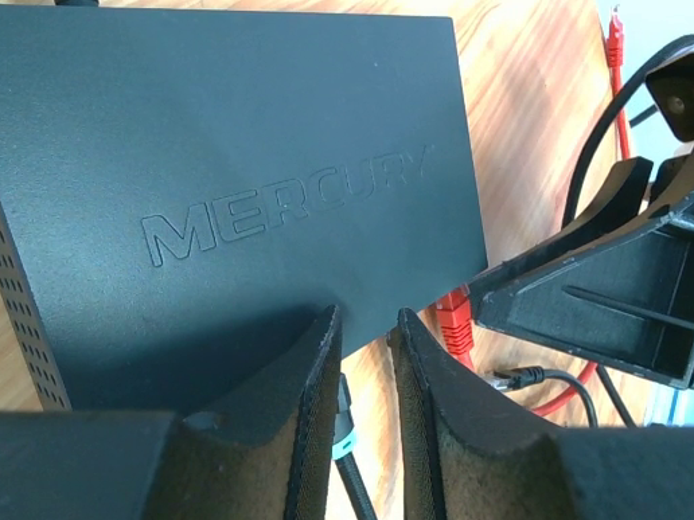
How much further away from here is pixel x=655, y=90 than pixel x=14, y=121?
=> about 15.8 cm
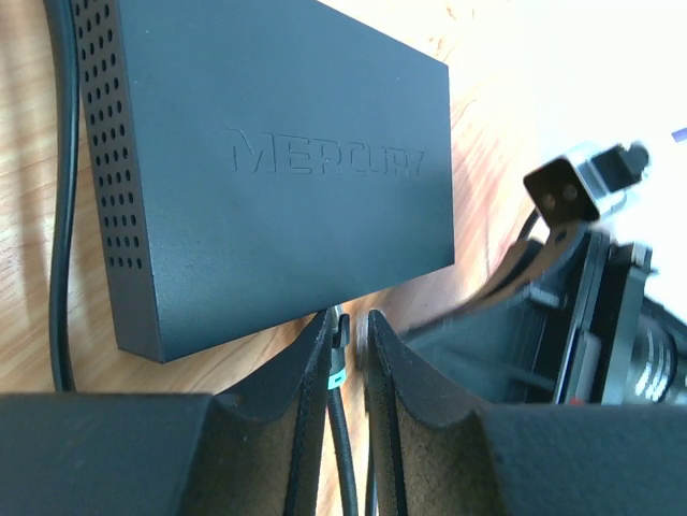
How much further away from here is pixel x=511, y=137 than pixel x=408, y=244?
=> about 18.1 cm
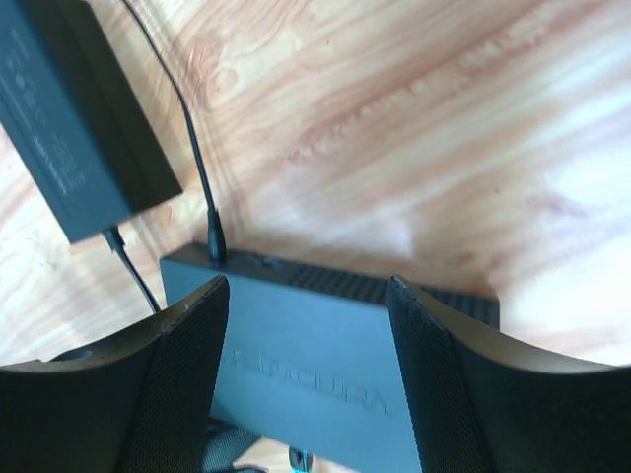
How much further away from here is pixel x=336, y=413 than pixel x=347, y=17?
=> about 3.8 cm
